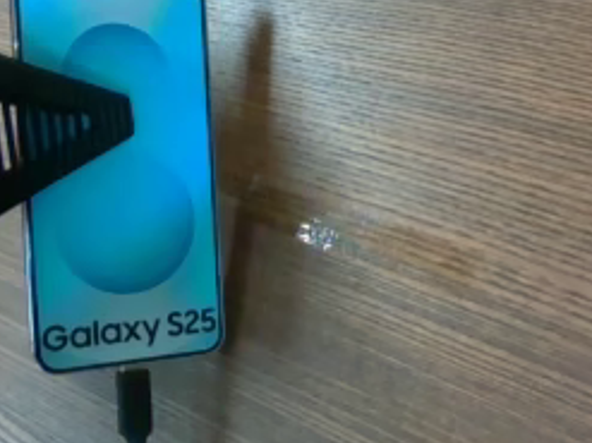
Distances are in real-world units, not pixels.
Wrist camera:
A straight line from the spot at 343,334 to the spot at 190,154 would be 3 in long.
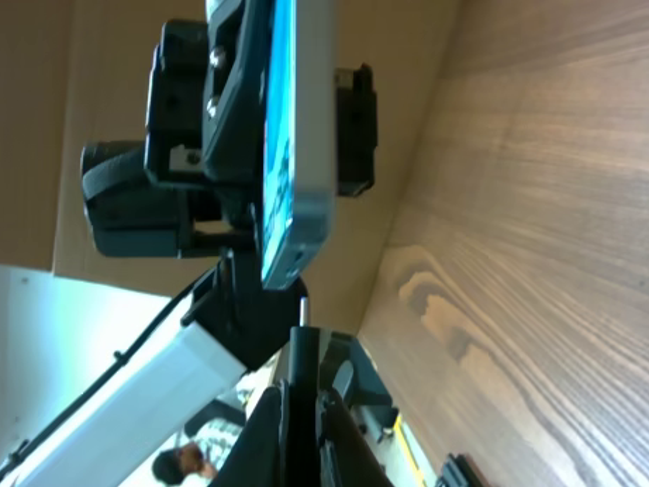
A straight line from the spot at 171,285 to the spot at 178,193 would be 25 in long.
